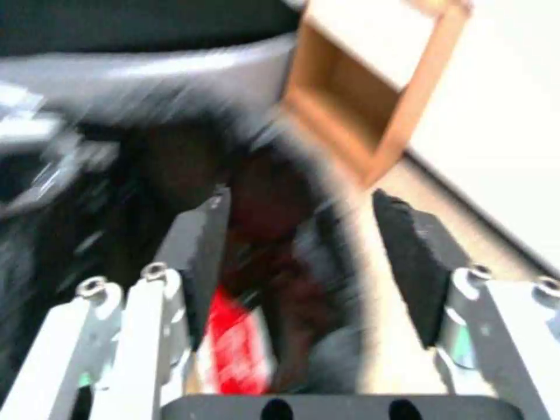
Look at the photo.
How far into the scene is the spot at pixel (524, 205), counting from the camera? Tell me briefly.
Estimated at 37 inches.

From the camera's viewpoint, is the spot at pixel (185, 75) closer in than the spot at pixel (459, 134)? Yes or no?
yes

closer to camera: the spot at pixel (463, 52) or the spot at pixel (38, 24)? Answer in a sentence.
The closer one is the spot at pixel (38, 24).

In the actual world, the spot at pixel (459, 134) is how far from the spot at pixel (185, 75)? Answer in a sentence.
I get 36 inches.

